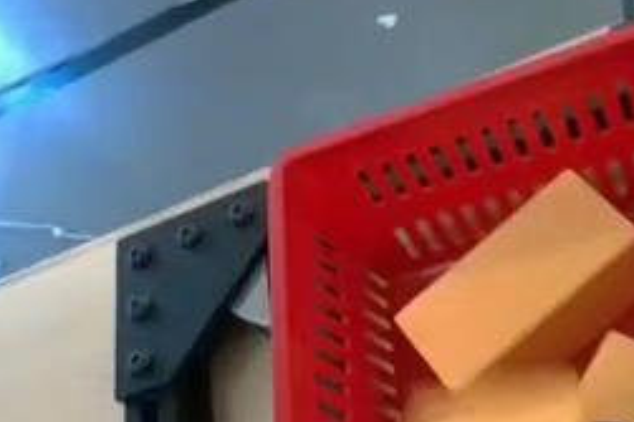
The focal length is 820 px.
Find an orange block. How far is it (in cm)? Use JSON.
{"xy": [536, 291], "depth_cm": 20.2}
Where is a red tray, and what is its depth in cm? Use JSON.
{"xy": [615, 112], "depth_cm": 19.9}
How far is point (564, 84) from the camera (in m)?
0.20
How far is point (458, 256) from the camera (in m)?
0.24
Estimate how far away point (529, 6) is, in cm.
143.3
